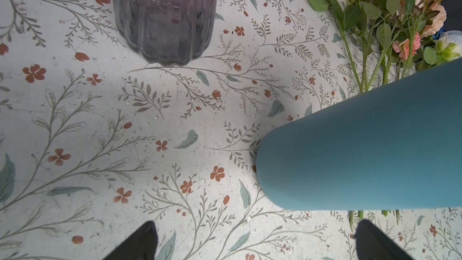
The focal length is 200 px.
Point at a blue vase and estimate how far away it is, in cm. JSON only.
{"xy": [437, 140], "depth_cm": 9.7}
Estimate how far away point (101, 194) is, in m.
0.184
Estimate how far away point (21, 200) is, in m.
0.162
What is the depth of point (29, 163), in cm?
16.9
